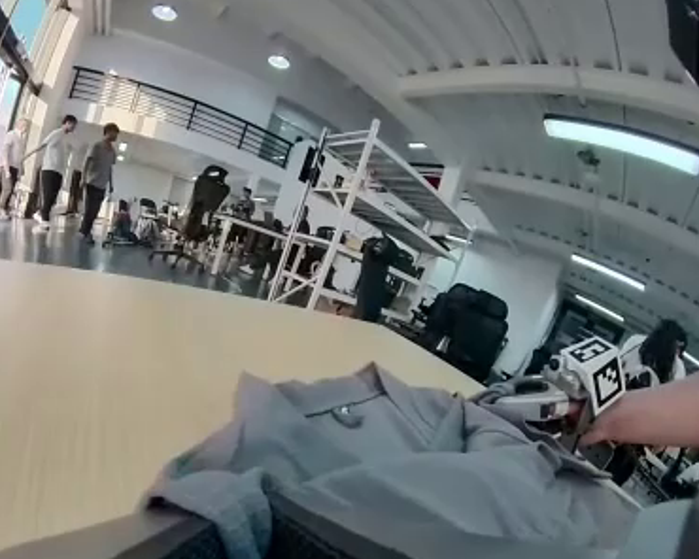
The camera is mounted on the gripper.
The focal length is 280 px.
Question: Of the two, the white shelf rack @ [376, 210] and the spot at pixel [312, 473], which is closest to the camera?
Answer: The spot at pixel [312, 473].

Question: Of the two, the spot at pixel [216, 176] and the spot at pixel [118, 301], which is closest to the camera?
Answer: The spot at pixel [118, 301].

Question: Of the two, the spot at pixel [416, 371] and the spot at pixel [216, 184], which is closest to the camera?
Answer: The spot at pixel [416, 371].

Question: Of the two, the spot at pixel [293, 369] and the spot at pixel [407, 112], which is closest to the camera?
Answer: The spot at pixel [293, 369].

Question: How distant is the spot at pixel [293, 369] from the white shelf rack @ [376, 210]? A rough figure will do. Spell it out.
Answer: Two hundred thirty centimetres.

